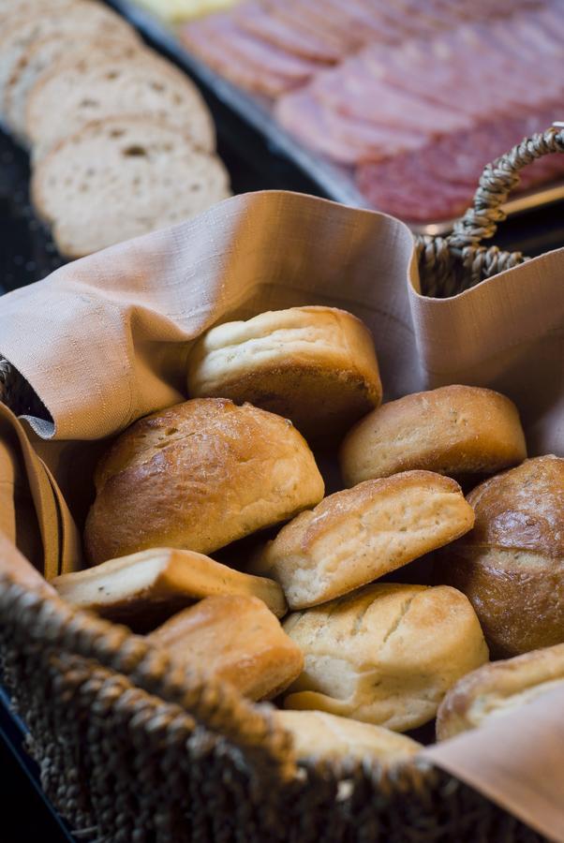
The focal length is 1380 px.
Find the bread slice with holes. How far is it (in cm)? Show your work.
Position in the image: (124, 183)
Endpoints: (34, 201), (221, 164)
Size in the image = sqrt((221 - 34)**2 + (201 - 164)**2) = 191 px
Physical size ~ 10.1 cm
Distance = focal length * physical size / size in the image = 1380 * 10.1 / 191 = 73.0 cm
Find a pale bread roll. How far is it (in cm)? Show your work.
Position in the image: (200, 479)
Endpoints: (91, 509), (308, 451)
Size in the image = sqrt((308 - 91)**2 + (509 - 451)**2) = 225 px
Physical size ~ 7.9 cm
Distance = focal length * physical size / size in the image = 1380 * 7.9 / 225 = 48.5 cm
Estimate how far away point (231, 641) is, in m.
0.445
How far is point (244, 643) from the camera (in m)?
0.446
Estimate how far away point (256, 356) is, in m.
0.504
